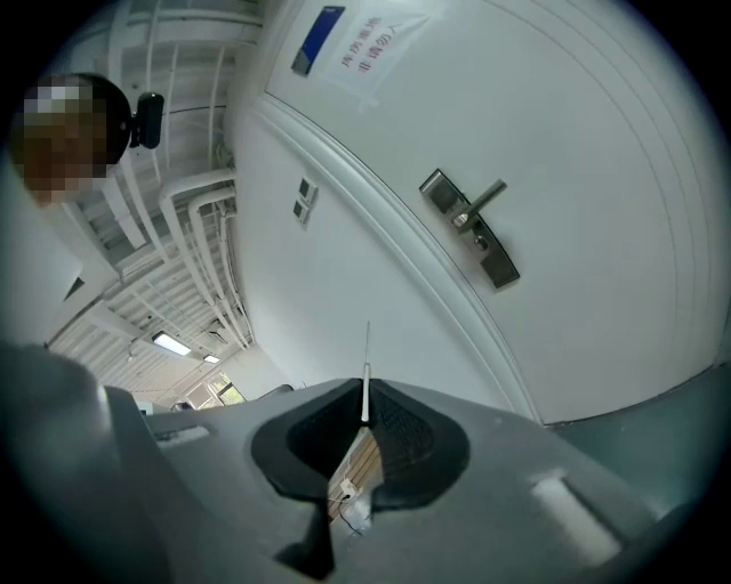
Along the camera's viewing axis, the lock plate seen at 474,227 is 35.9cm out.
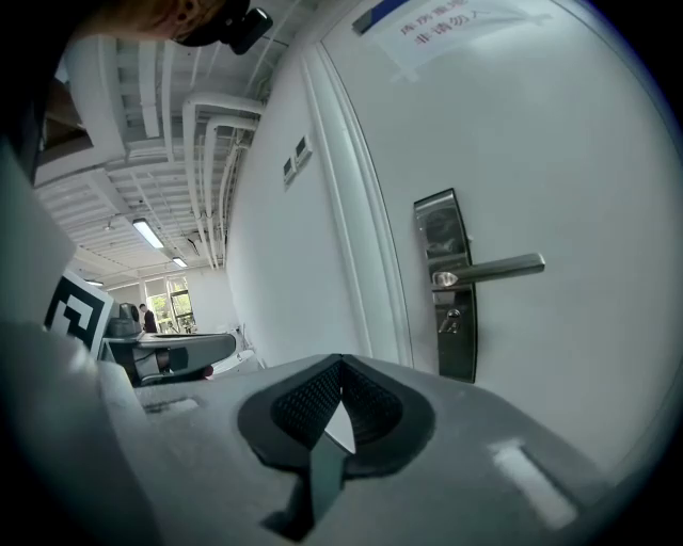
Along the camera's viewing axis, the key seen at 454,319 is 22.2cm out.
